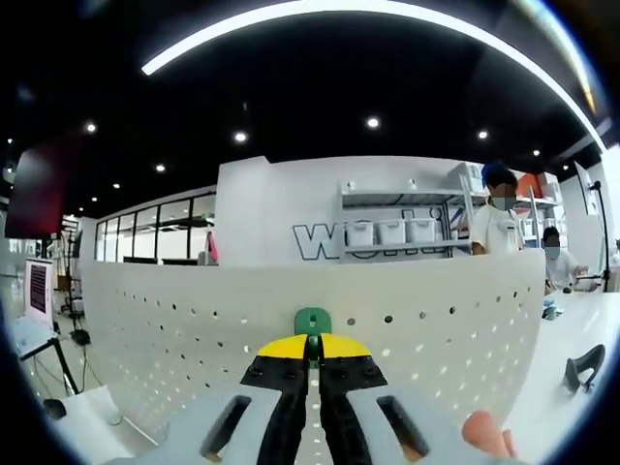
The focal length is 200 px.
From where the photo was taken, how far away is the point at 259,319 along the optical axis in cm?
13.8

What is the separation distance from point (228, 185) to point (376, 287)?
111.97 inches

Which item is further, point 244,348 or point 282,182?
point 282,182

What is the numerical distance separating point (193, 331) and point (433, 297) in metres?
0.20

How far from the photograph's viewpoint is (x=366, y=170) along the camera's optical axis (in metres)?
2.60

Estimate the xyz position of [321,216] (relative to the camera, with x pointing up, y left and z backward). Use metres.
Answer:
(0.297, -0.099, -2.595)

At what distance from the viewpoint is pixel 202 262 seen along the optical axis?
7.613 ft

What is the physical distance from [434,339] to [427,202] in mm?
2637

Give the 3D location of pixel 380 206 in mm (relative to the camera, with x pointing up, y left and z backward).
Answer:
(416, -842, -2466)

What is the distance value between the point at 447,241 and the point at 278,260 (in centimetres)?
204.1

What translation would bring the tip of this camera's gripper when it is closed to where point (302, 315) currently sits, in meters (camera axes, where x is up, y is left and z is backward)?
(0.005, 0.018, -0.003)

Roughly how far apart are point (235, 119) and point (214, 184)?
1627 mm

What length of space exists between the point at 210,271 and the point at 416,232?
205.3 centimetres

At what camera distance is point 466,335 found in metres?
0.12

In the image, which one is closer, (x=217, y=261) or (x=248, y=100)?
(x=248, y=100)

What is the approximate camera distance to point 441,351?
0.385 feet

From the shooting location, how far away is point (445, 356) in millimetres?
116

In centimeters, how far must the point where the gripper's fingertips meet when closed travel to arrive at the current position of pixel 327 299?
1.6

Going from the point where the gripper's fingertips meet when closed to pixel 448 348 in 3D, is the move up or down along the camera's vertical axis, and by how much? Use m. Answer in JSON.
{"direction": "down", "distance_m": 0.029}

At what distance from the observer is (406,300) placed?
0.13 m

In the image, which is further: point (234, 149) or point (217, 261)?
point (234, 149)

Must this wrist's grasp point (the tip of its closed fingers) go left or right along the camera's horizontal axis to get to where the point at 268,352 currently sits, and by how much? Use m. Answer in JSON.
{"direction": "left", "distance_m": 0.032}

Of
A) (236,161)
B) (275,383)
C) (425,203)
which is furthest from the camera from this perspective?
(236,161)

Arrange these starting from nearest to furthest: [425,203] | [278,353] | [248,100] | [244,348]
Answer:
[278,353] < [244,348] < [248,100] < [425,203]

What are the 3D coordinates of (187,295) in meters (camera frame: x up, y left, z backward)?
(-0.049, 0.109, -0.149)

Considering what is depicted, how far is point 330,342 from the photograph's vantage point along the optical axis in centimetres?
9.6

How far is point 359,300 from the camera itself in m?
0.13
